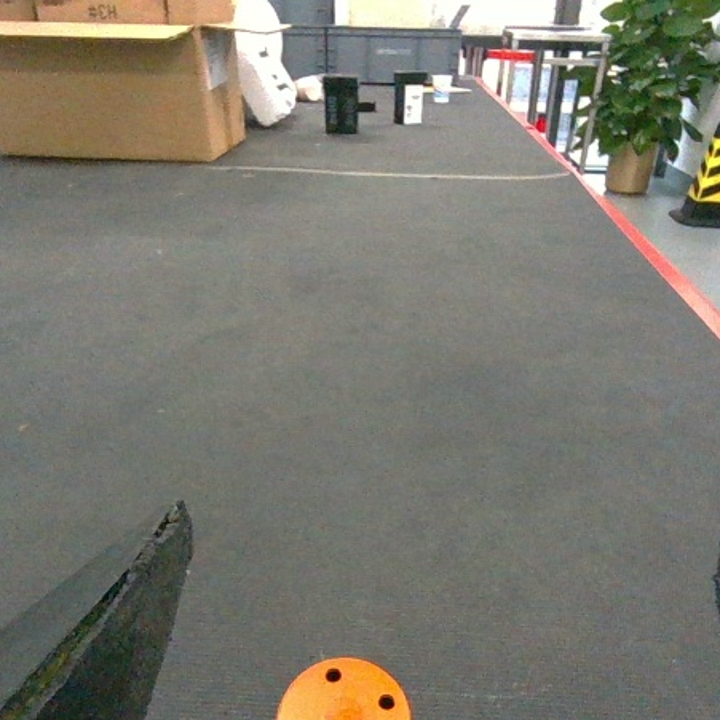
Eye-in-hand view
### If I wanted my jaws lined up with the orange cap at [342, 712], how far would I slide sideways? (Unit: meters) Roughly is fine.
Roughly 0.02 m to the left for the orange cap at [342, 712].

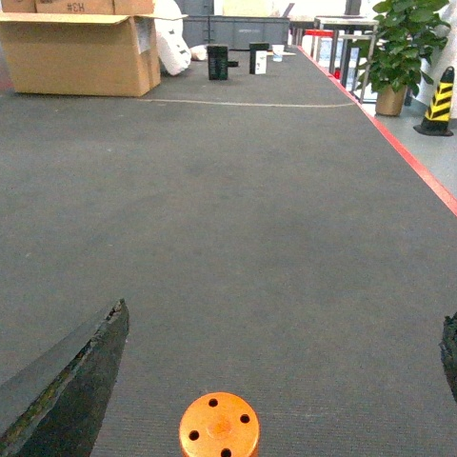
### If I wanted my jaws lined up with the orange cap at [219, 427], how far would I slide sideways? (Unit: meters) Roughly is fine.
Roughly 0.02 m to the left for the orange cap at [219, 427].

